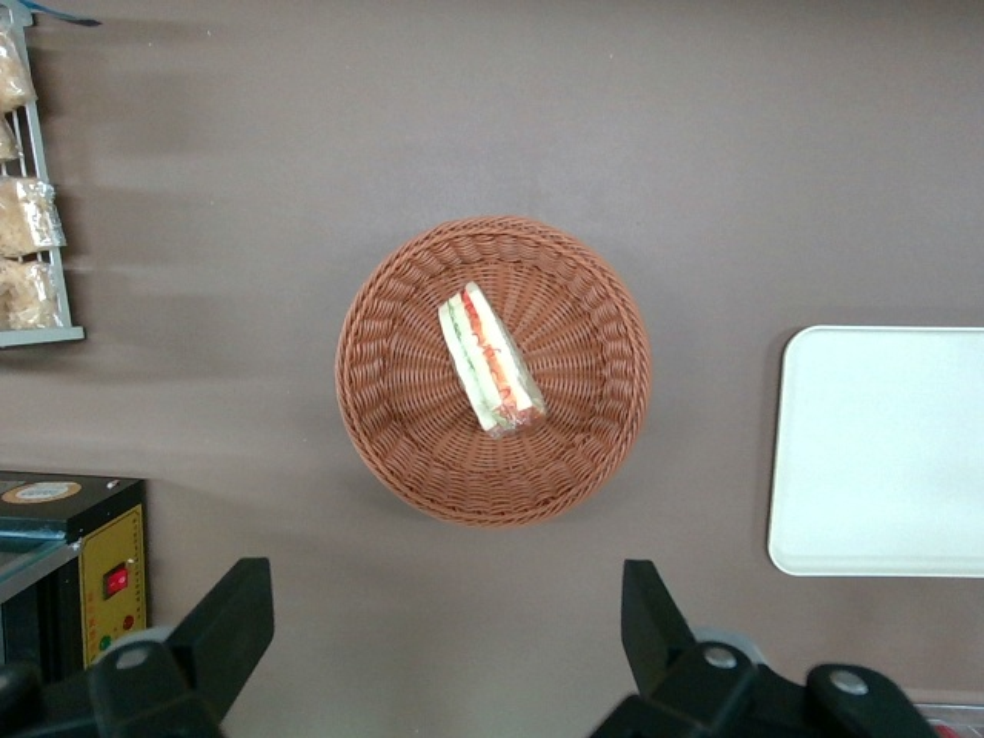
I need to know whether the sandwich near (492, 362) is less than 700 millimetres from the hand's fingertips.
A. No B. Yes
B

